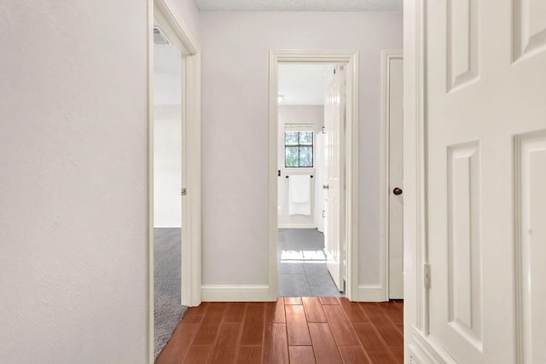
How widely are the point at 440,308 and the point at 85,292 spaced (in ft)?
3.47

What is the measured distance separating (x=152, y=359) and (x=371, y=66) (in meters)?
2.56

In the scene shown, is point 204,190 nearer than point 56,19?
No

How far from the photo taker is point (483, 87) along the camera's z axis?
2.25 ft

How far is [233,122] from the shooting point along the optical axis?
2670mm

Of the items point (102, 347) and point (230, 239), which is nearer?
point (102, 347)

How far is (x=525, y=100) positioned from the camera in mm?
565

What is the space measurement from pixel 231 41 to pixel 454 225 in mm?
2381

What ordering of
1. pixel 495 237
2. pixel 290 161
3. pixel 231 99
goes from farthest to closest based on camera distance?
pixel 290 161, pixel 231 99, pixel 495 237

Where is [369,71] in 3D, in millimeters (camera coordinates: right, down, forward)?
(802, -919, 2680)

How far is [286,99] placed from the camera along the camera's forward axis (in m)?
5.94

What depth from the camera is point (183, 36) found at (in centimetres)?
220

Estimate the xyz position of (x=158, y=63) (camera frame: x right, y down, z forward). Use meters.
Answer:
(-1.50, -1.55, 4.22)

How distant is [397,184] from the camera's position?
8.79ft

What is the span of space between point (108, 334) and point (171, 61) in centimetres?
373

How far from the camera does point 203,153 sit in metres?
2.66

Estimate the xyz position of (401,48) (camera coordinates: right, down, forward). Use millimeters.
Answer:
(1069, -1115, 2693)

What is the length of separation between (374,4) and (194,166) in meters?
1.93

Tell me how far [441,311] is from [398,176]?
1.94m

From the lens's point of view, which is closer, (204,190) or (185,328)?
(185,328)

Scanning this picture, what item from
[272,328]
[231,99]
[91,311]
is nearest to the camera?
[91,311]

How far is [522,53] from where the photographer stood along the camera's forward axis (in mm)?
580

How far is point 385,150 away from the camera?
267 cm
